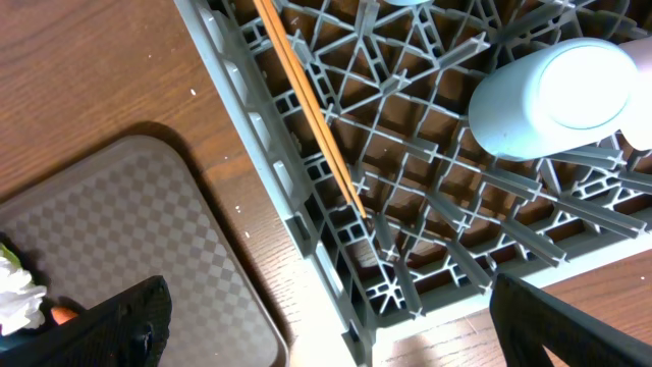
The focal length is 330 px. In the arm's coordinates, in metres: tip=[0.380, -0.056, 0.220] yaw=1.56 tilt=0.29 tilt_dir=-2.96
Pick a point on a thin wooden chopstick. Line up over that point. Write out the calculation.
Thin wooden chopstick: at (338, 174)
Spot straight below the gripper: (337, 187)
Error right in the picture ≈ 0.001 m
Error up in the picture ≈ 0.012 m
Picture right, in the arm's axes = (cos(yaw), sin(yaw)) = (cos(1.56), sin(1.56)) = (0.011, 1.000)
Picture up, in the arm's axes = (-sin(yaw), cos(yaw)) = (-1.000, 0.011)
Move = error right × picture right + error up × picture up = 0.001 × (0.011, 1.000) + 0.012 × (-1.000, 0.011) = (-0.012, 0.001) m
Target = tip + move = (0.380, -0.056) + (-0.012, 0.001) = (0.368, -0.055) m
Length of the move = √((-0.012)² + 0.001²) = 0.012 m
Lined up to begin with (within 0.02 m)? 0.012 < 0.02, so yes
